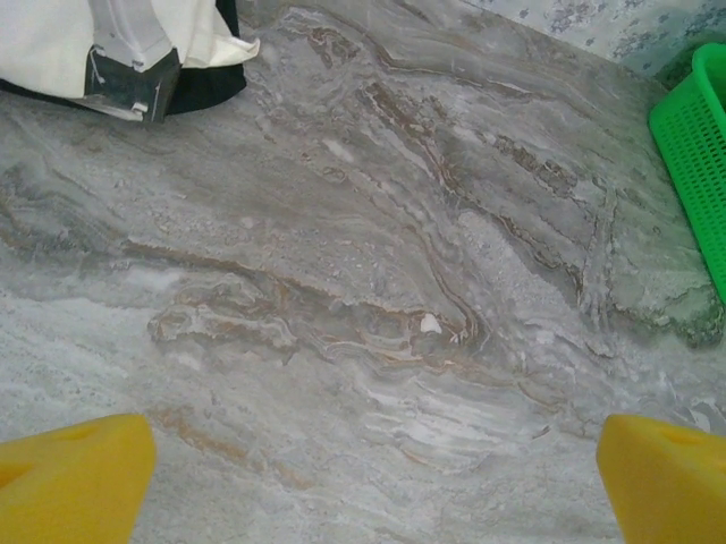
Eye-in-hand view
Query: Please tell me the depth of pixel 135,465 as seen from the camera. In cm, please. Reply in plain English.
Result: Pixel 135,465 sits 8.8 cm from the camera.
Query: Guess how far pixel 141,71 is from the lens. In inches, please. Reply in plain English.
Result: The distance between the lens and pixel 141,71 is 11.6 in.
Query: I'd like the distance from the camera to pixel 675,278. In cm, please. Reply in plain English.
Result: The distance from the camera to pixel 675,278 is 55.7 cm.
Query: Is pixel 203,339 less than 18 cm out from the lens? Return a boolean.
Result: False
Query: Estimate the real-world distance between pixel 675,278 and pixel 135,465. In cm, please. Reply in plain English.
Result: Pixel 135,465 lies at a distance from pixel 675,278 of about 64.1 cm.
